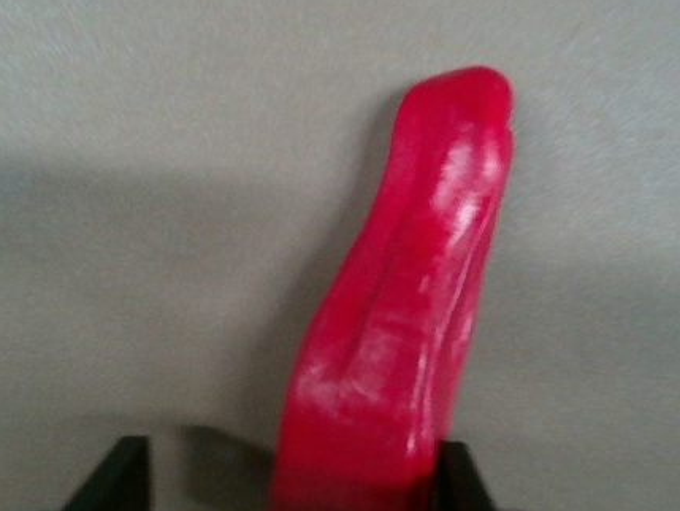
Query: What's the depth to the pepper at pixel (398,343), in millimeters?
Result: 136 mm
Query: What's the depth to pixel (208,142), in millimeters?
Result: 154 mm
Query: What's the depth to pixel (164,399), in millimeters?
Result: 159 mm
